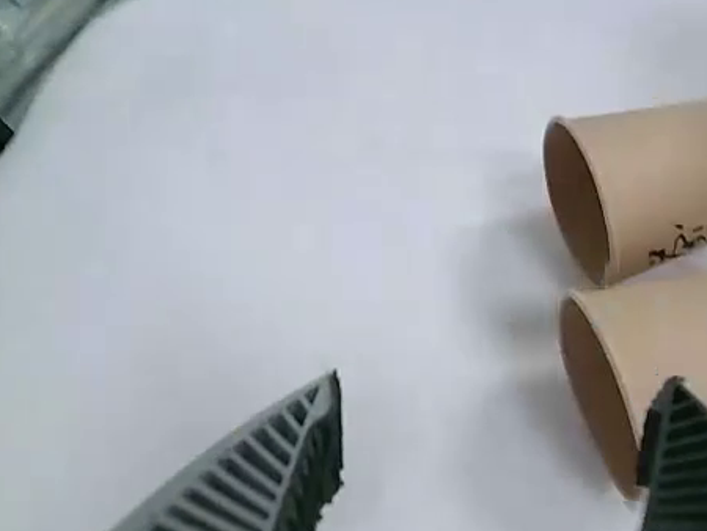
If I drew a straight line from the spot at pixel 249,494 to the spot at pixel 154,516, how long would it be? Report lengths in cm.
1.3 centimetres
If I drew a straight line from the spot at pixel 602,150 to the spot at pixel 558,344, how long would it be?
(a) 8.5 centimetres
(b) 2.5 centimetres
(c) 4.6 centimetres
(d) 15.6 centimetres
a
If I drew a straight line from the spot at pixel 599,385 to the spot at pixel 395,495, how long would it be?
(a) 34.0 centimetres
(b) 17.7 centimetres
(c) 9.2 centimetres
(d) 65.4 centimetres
c
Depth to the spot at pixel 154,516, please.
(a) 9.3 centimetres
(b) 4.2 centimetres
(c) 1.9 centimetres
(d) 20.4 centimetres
a
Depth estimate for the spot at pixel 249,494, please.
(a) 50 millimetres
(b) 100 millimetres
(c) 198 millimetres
b
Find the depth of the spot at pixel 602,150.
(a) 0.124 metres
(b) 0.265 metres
b
